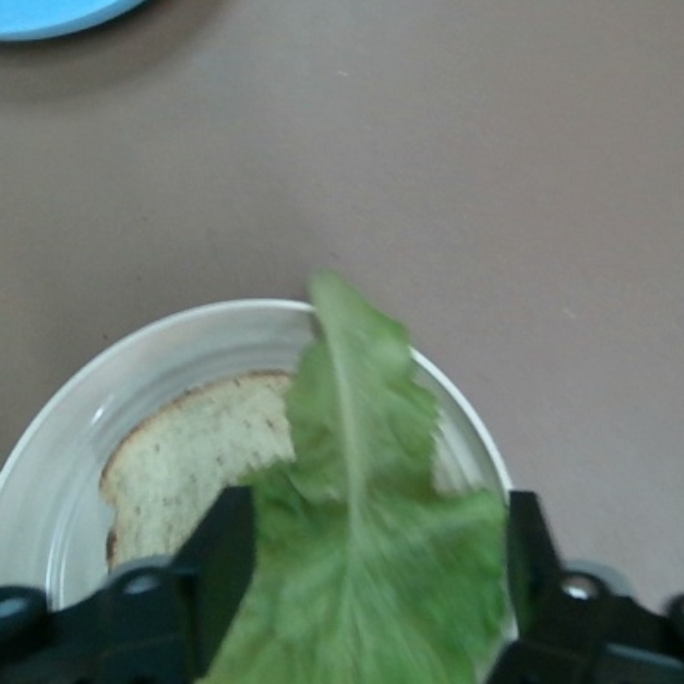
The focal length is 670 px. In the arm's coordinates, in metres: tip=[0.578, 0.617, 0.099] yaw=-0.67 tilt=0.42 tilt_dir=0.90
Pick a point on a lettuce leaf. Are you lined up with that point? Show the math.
Lettuce leaf: pixel (376, 595)
Going straight down, the gripper lands at: (397, 513)
Error right in the image ~ -0.007 m
Error up in the image ~ -0.028 m
Image right, in the arm's axes = (cos(yaw), sin(yaw)) = (cos(-0.67), sin(-0.67)) = (0.784, -0.621)
Image up, in the arm's axes = (-sin(yaw), cos(yaw)) = (0.621, 0.784)
Move = error right * image right + error up * image up = -0.007 * (0.784, -0.621) + (-0.028) * (0.621, 0.784) = (-0.023, -0.018) m
Goal = tip + move = (0.578, 0.617) + (-0.023, -0.018) = (0.555, 0.599) m
Length of the move = sqrt((-0.023)**2 + (-0.018)**2) = 0.029 m
Lined up (within 0.02 m)? 0.029 >= 0.02, so no
